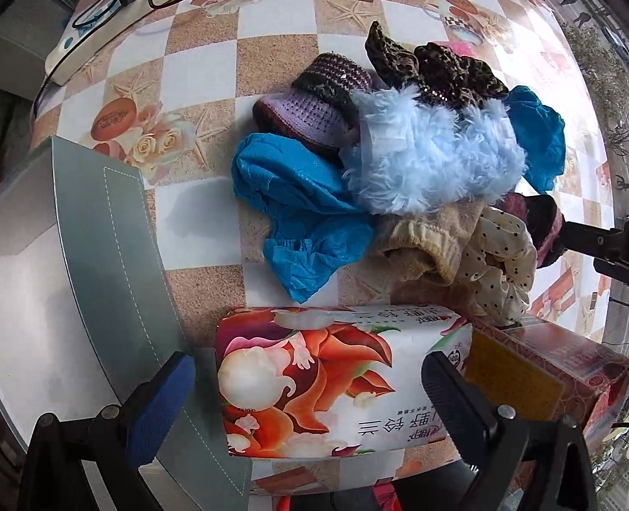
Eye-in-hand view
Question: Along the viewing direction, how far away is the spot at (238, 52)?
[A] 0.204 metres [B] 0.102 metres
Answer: A

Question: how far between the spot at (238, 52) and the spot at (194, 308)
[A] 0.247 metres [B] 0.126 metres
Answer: A

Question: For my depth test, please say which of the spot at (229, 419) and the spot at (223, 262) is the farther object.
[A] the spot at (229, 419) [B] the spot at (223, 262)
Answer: B

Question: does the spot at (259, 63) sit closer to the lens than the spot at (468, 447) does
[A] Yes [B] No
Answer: B

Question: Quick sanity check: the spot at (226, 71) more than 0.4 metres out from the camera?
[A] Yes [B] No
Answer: B

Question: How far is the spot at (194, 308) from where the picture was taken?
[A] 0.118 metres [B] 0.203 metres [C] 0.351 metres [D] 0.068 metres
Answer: B

